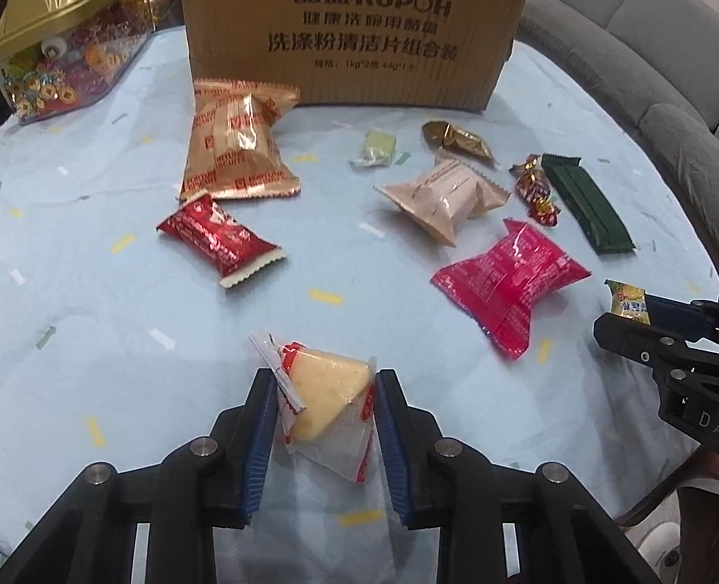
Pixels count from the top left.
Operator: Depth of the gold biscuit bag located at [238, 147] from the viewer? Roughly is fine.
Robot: 17 cm.
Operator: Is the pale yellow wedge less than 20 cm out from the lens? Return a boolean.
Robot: True
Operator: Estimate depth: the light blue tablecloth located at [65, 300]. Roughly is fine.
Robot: 14 cm.
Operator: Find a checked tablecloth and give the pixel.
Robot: I can't answer that: there isn't a checked tablecloth in the photo.
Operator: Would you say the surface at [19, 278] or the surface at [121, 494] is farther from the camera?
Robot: The surface at [19, 278].
